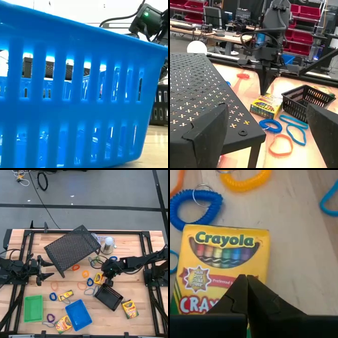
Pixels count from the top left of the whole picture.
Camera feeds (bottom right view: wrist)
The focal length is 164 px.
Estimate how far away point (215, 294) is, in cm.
12.4
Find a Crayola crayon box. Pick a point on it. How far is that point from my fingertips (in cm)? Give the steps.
Where the fingertips would meet: pixel (248, 281), depth ≈ 10.9 cm
Crayola crayon box: pixel (220, 268), depth ≈ 12.8 cm
Ahead = object depth - fingertip depth = 12.8 - 10.9 = 1.9 cm
Right of the fingertips ≈ -2.0 cm
Down from the fingertips ≈ -0.7 cm
Total distance = √(ahead² + right² + down²) = √(1.9² + (-2.0)² + (-0.7)²) = 2.8 cm
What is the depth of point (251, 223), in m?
0.160
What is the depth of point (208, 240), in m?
0.133
